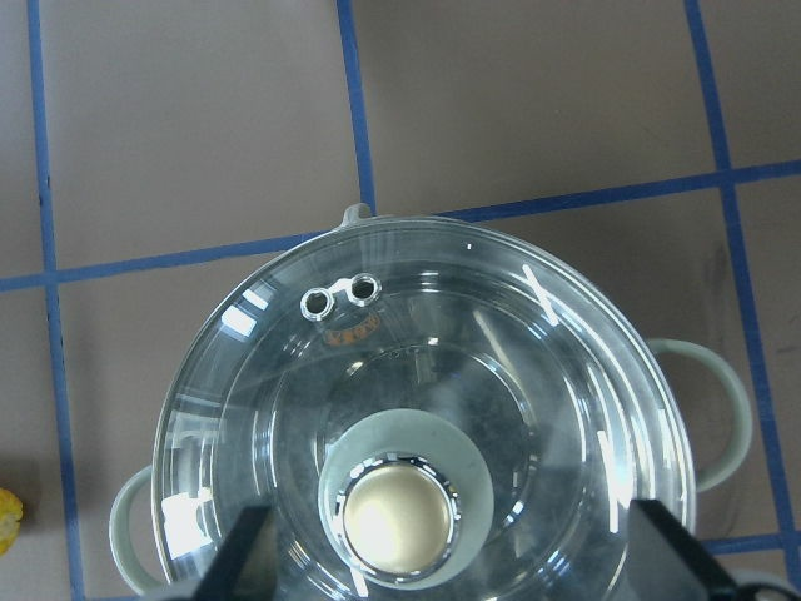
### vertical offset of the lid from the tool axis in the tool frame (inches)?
0.2in up

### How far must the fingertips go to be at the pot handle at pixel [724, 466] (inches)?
6.5in

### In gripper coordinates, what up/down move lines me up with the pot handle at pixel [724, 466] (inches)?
1.0in down

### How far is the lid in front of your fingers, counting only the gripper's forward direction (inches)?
2.7in

